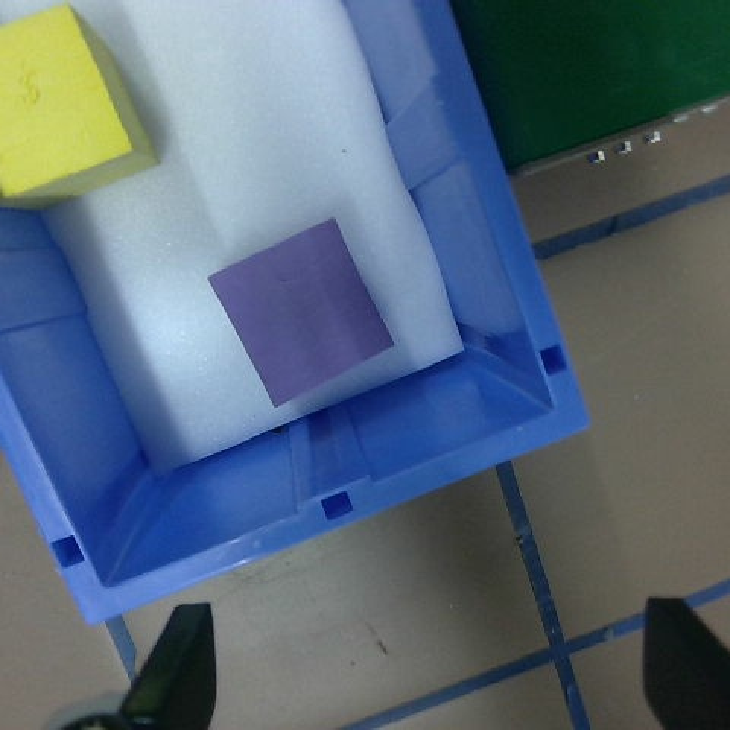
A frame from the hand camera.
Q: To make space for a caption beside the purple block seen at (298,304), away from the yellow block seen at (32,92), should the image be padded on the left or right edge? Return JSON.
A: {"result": "right"}
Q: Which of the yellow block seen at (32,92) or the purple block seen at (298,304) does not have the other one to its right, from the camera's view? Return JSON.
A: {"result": "the purple block"}
